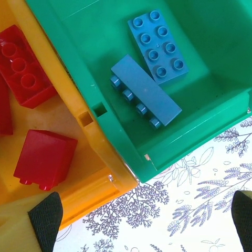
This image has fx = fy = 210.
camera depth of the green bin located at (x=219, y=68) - 0.17 m
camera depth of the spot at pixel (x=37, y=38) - 0.13 m
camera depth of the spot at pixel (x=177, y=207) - 0.19 m
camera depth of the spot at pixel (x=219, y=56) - 0.16 m
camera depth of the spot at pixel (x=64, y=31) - 0.13 m
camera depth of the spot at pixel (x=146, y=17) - 0.18 m
